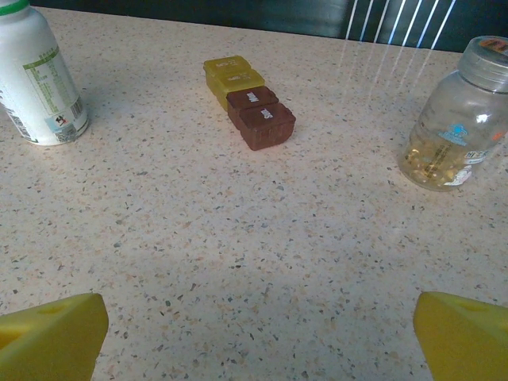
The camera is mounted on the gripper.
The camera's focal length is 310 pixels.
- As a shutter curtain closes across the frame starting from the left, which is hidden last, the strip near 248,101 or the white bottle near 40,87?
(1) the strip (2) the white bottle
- (1) the strip
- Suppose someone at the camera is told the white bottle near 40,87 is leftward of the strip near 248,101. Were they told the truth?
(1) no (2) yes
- (2) yes
